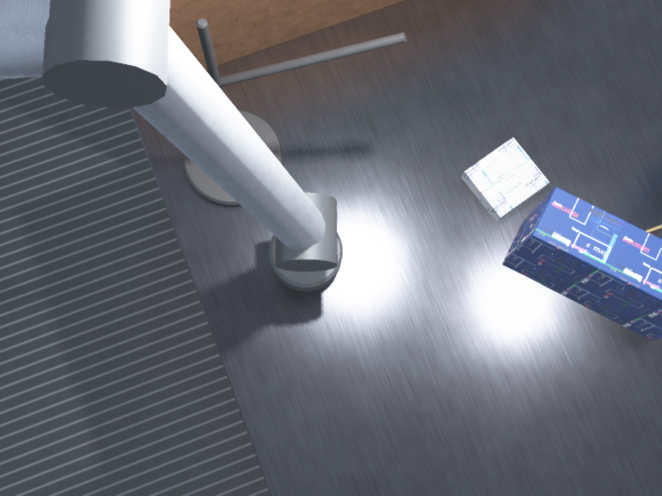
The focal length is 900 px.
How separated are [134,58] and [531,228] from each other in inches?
25.14

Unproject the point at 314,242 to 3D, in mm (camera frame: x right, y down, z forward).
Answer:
(-18, -6, 975)

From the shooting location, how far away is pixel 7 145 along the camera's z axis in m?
2.066

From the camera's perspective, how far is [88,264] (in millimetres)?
2010

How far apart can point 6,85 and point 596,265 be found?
1.578 meters

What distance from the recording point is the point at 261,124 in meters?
1.159

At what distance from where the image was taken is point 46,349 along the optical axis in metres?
1.965

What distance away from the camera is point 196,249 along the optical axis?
1135 millimetres

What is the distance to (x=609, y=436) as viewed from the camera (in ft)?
3.604

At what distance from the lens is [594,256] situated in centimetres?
98.5

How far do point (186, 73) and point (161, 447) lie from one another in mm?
1483

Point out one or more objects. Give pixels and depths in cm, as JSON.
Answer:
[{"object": "box", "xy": [504, 179], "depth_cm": 113.9}]

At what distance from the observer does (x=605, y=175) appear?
3.847ft

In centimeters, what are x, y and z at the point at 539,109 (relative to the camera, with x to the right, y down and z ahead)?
(27.4, -18.2, 119.0)
